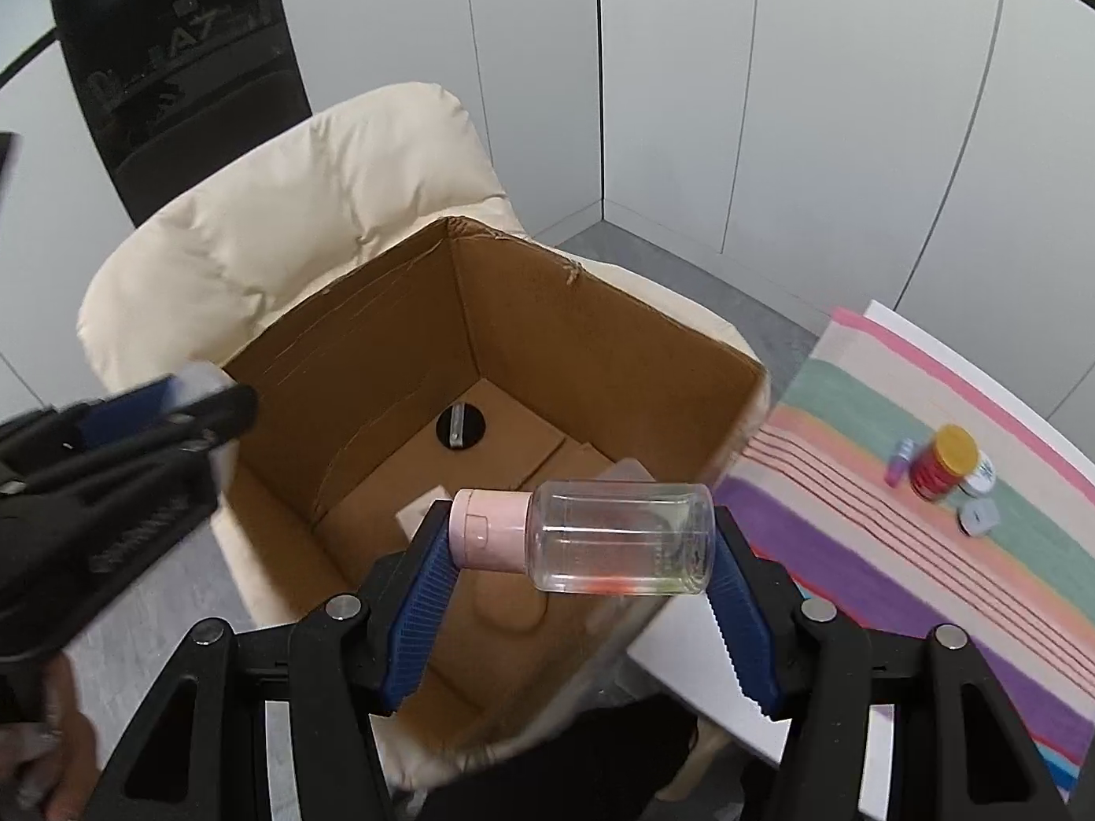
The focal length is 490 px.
To place a cup beside the pink cap at (488, 519) on the side away from the yellow lid at (956, 448), should it go left or right of the pink cap at (488, 519) in the image?
left

Dragging both straight at the camera, does the yellow lid at (956, 448) reach it before the pink cap at (488, 519)?
no

If the yellow lid at (956, 448) got shoved away from the pink cap at (488, 519), would it move to the right from the camera's view?
yes

